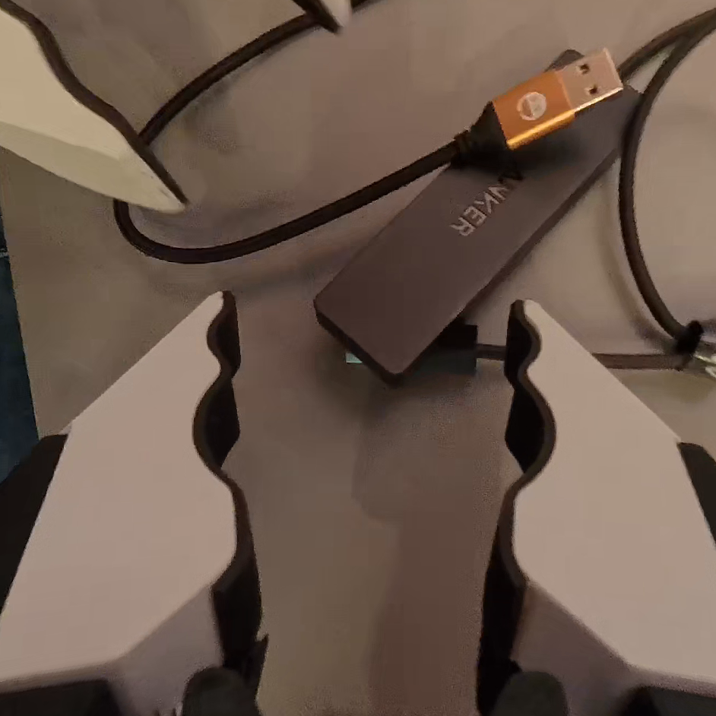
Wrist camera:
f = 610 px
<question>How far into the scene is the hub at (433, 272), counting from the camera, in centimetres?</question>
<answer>15.8 centimetres.</answer>
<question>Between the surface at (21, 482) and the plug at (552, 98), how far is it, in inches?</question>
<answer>5.6 inches.</answer>
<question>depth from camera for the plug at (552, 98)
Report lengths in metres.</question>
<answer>0.152 metres.</answer>
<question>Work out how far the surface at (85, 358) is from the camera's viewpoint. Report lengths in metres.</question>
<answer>0.201 metres.</answer>
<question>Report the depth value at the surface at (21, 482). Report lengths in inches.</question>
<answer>3.3 inches.</answer>
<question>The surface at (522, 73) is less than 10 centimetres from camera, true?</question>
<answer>No.</answer>
